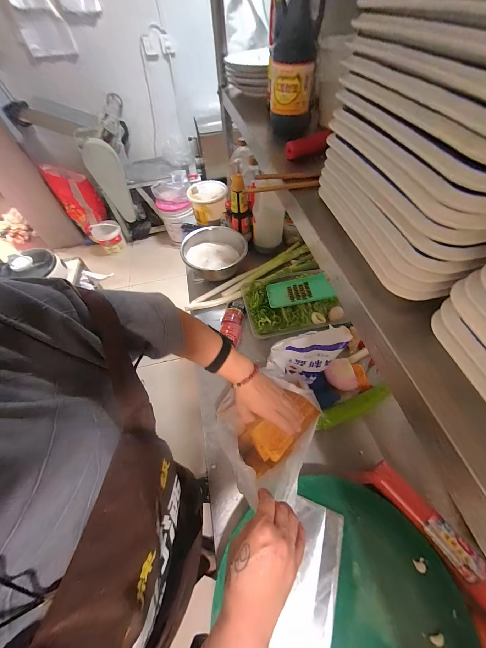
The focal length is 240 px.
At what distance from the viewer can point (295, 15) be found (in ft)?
1.455

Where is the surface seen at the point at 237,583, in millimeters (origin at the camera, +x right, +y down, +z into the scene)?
(-6, 274, 250)

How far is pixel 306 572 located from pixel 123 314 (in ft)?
1.747

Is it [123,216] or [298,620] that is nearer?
[298,620]

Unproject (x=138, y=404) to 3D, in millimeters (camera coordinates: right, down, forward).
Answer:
(-128, 99, 289)

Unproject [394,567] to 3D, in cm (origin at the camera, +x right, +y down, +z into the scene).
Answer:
(26.5, 42.6, 41.4)

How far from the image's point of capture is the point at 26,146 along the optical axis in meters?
1.766

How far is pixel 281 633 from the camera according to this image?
376 millimetres

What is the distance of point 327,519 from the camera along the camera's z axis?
45.3 cm

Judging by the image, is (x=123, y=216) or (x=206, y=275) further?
(x=123, y=216)

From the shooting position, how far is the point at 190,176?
2.158m

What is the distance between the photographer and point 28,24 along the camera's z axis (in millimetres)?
1443

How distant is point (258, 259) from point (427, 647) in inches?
39.29

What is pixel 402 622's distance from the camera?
1.241 feet

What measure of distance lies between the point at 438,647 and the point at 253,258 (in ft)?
3.313

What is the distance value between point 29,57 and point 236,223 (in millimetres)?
2165

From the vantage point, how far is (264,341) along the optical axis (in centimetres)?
70.6

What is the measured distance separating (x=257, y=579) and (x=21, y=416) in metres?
0.283

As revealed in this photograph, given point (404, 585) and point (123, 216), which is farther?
point (123, 216)

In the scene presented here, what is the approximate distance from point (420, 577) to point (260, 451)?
33.0 centimetres

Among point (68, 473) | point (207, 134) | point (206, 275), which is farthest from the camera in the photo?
point (207, 134)

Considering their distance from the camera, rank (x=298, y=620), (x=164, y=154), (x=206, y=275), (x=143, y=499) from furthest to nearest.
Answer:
(x=164, y=154), (x=206, y=275), (x=298, y=620), (x=143, y=499)

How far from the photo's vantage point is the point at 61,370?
24.2 centimetres
